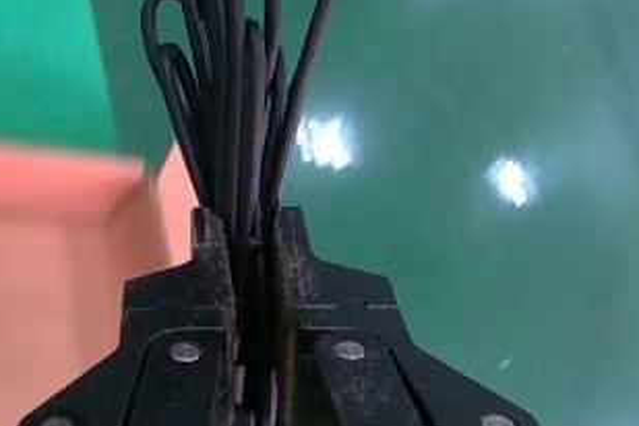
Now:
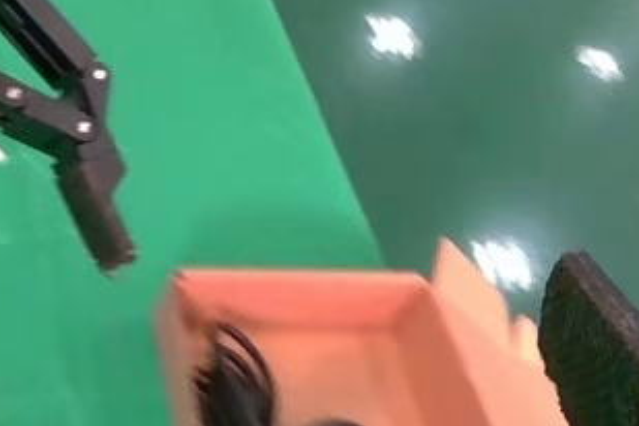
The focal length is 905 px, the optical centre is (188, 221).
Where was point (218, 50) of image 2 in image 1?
out of view
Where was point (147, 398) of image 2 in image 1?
out of view
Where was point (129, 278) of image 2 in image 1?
out of view
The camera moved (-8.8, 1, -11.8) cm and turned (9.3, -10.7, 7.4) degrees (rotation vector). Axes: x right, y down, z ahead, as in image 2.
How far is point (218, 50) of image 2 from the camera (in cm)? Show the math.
Same point in image 1: out of view, so can't triangulate
Estimated depth ≈ 79.2 cm
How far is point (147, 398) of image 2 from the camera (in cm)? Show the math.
Same point in image 1: out of view, so can't triangulate
Estimated depth ≈ 54.3 cm
